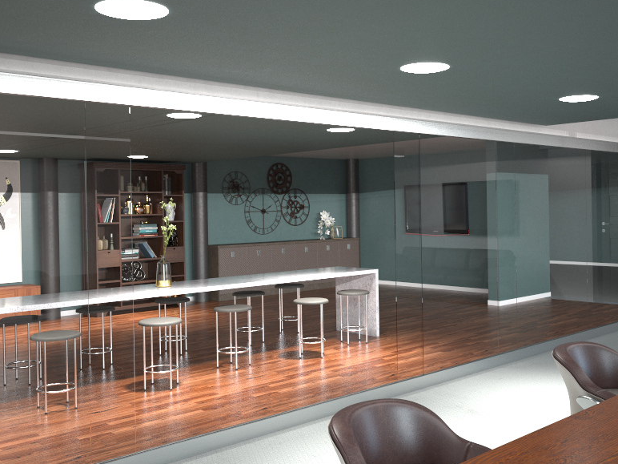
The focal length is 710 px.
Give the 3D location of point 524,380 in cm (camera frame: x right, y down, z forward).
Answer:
(165, 113, 537)

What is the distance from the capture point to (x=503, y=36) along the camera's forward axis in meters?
2.88

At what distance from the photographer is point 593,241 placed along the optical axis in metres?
6.99

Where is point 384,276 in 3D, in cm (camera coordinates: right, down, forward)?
(133, 79, 1242)

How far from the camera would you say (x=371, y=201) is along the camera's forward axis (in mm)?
12587

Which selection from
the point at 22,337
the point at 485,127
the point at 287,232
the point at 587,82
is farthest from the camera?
the point at 287,232

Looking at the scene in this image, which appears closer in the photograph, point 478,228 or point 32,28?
point 32,28

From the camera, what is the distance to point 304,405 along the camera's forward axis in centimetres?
486

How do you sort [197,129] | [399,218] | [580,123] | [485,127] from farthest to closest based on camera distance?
[580,123] > [197,129] > [485,127] > [399,218]

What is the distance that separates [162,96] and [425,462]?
246 centimetres

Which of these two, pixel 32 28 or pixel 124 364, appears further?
pixel 124 364

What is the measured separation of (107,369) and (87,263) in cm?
55

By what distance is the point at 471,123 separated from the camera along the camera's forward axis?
5.47m

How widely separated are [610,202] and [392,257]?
536cm

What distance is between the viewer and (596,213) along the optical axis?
277 inches

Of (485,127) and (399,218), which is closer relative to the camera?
(399,218)

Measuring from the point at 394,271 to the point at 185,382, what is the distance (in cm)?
707

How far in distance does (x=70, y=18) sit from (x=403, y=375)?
3468 mm

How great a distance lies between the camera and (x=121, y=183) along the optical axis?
3665 mm

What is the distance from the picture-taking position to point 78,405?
3531 millimetres

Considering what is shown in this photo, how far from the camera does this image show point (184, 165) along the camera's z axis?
32.9ft

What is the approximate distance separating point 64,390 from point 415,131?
296 centimetres

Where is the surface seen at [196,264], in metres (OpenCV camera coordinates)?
(-1.65, 0.47, 10.58)
